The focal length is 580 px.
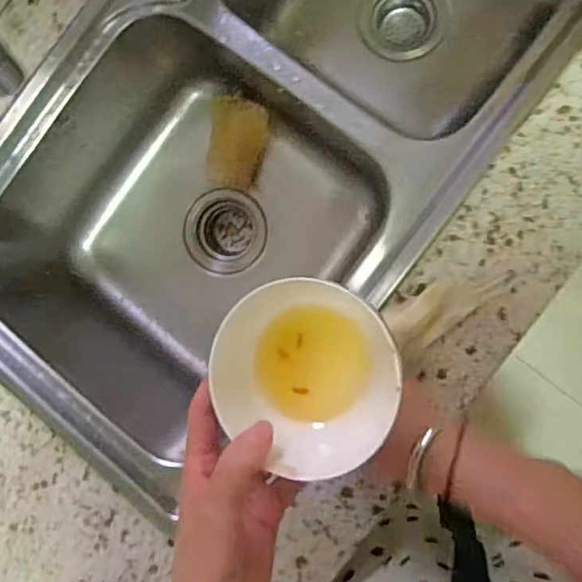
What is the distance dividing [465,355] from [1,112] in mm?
502

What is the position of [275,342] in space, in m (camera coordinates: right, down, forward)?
(-0.010, 0.030, 0.406)

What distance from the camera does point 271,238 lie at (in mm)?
749

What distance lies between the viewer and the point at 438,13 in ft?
2.198

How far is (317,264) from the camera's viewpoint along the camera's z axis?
0.724 metres

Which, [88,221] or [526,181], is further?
[88,221]

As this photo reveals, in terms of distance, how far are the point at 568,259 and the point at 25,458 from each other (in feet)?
1.744

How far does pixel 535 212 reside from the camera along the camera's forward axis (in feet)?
1.619

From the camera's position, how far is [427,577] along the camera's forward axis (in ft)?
1.594

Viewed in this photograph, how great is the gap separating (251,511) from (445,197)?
29.7cm

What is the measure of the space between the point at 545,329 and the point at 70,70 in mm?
1094

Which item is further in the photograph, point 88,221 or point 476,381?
point 88,221

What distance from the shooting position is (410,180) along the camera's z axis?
515 mm

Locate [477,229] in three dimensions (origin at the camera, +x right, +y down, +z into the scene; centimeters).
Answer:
(16.2, -5.9, 50.2)

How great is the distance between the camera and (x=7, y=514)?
1.969 feet

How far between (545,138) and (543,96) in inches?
1.43

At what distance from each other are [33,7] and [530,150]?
49.4 centimetres

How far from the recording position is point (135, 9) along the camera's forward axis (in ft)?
1.728

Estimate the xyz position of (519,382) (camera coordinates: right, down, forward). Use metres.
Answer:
(0.465, 0.170, 1.226)

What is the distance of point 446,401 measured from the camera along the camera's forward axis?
52.2 cm
